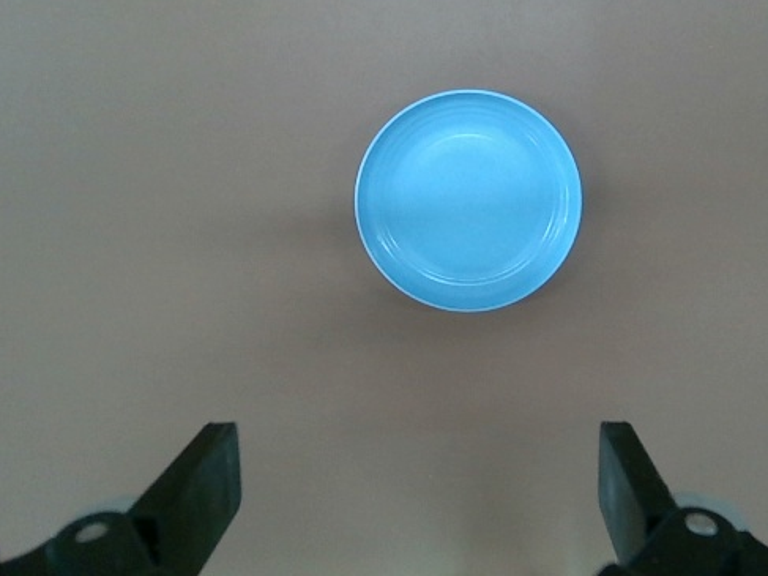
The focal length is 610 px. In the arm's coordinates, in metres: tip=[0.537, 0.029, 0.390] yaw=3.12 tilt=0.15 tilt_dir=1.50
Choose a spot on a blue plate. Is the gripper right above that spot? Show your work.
Blue plate: pixel (470, 180)
Spot straight below the gripper: (450, 171)
Error right in the image ≈ 0.017 m
Error up in the image ≈ -0.009 m
Image right, in the arm's axes = (cos(yaw), sin(yaw)) = (cos(3.12), sin(3.12)) = (-1.000, 0.022)
Image up, in the arm's axes = (-sin(yaw), cos(yaw)) = (-0.022, -1.000)
Move = error right · image right + error up · image up = 0.017 · (-1.000, 0.022) + (-0.009) · (-0.022, -1.000) = (-0.017, 0.009) m
Target = tip + move = (0.537, 0.029) + (-0.017, 0.009) = (0.520, 0.038) m
Distance to move = √((-0.017)² + 0.009²) = 0.019 m
Lined up (within 0.02 m)? 0.019 < 0.02, so yes
